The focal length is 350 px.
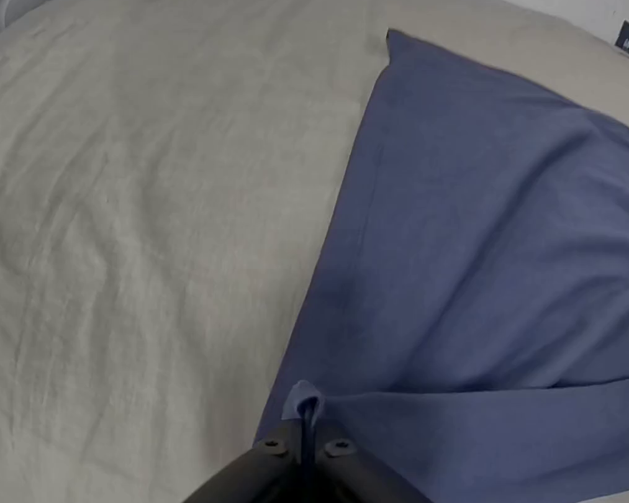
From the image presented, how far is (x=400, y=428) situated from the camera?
143 mm

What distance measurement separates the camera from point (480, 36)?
421mm

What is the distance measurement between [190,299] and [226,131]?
13.4cm

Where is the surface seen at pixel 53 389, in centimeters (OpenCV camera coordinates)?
(-12.7, 6.5, 13.1)

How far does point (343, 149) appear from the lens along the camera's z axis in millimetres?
237

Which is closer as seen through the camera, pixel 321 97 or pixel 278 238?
pixel 278 238

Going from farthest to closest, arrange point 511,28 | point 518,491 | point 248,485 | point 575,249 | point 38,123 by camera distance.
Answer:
point 511,28, point 38,123, point 575,249, point 518,491, point 248,485

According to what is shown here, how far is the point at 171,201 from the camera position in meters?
0.20

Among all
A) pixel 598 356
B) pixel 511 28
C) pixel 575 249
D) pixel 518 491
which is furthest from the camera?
pixel 511 28

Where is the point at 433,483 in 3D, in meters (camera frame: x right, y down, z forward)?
(0.056, 0.106, 0.133)

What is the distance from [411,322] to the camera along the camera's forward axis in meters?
0.17

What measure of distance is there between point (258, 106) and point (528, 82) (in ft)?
1.06

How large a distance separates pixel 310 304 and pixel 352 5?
0.48 meters

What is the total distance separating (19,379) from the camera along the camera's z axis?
131 mm

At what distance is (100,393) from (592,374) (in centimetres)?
26.6

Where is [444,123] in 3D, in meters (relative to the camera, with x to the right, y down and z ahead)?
(0.106, -0.106, 0.264)

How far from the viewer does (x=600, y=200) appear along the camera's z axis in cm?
23.0

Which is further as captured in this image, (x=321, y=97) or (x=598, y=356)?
(x=321, y=97)

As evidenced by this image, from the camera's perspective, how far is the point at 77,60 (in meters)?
0.32

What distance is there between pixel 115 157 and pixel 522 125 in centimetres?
34.2

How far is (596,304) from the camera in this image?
0.587 feet

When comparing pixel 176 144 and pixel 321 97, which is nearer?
pixel 176 144

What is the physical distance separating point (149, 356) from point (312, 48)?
32.7cm
